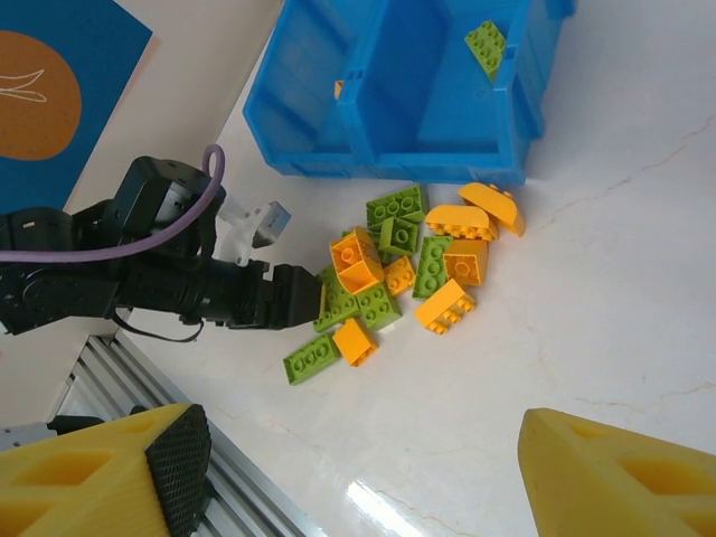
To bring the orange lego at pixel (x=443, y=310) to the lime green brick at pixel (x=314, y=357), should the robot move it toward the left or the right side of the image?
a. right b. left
b
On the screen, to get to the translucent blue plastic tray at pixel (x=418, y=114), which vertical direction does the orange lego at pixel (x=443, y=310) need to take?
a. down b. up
b
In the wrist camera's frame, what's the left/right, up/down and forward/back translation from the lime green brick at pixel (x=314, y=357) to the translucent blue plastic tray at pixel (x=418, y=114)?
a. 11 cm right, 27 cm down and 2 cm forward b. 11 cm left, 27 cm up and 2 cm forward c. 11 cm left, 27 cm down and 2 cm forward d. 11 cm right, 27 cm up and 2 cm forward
d
